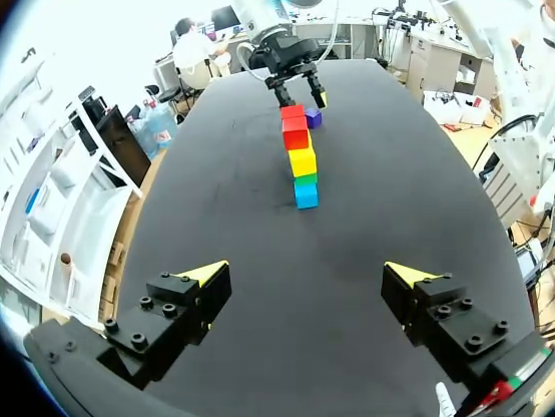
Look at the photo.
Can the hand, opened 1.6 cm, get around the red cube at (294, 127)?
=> No
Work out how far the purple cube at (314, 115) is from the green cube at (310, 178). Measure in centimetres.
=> 19.3
